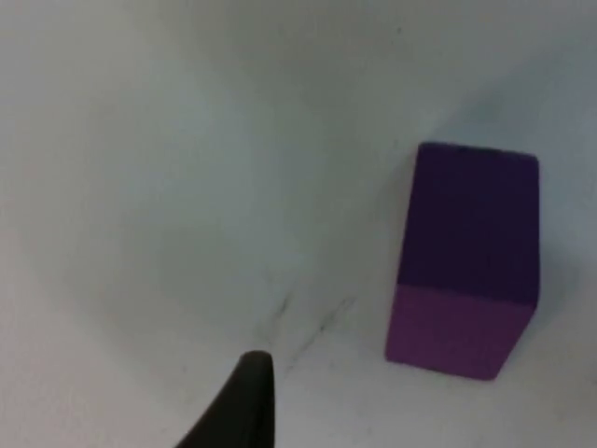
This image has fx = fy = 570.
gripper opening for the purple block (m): 0.030
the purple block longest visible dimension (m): 0.060
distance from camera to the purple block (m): 0.125
